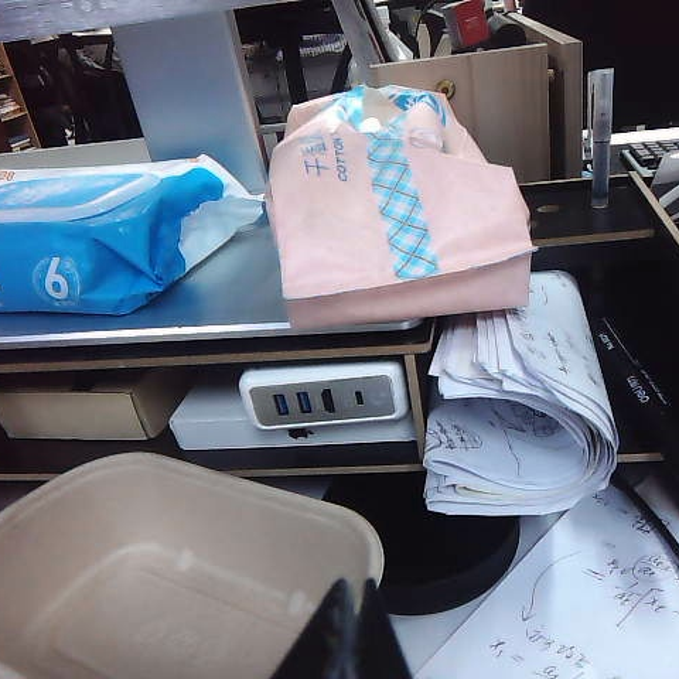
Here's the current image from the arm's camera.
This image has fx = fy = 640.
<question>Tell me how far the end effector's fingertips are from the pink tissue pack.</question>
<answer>About 19.9 centimetres</answer>
